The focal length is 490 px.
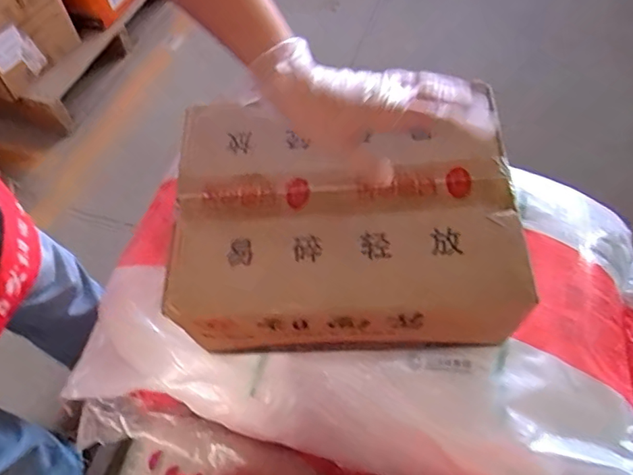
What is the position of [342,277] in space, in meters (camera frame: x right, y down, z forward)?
(0.023, 0.036, 0.438)

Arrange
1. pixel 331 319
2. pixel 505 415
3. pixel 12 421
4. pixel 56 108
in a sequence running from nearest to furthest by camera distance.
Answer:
pixel 331 319 → pixel 505 415 → pixel 12 421 → pixel 56 108

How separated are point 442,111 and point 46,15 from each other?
4.208 feet

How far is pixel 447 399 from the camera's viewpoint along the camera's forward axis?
1.664 ft

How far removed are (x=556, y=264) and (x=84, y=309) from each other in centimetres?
67.5

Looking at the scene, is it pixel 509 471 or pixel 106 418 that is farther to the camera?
pixel 106 418

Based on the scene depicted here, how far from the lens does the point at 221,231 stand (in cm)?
46.6

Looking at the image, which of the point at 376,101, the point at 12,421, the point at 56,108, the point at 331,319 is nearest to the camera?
the point at 376,101

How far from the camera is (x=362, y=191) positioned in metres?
0.468

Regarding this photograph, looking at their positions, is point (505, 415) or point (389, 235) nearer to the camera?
point (389, 235)

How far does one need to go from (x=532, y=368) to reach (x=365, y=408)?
0.183 metres

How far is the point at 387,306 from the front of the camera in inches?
16.79

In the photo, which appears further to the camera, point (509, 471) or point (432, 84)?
point (509, 471)

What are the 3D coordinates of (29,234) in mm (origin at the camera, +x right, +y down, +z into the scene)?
(-372, -4, 638)

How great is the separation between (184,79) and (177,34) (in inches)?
5.27

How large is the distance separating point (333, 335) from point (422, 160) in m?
0.191

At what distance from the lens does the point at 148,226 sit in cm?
67.5

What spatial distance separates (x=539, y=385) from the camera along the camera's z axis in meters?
0.521

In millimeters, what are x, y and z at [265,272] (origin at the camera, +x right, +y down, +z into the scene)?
(-46, 32, 441)

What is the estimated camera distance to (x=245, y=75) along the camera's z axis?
4.825 feet

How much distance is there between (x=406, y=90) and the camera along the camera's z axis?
40.7 cm

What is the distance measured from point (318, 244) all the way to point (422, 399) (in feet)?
0.669

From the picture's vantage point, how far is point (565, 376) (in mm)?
537
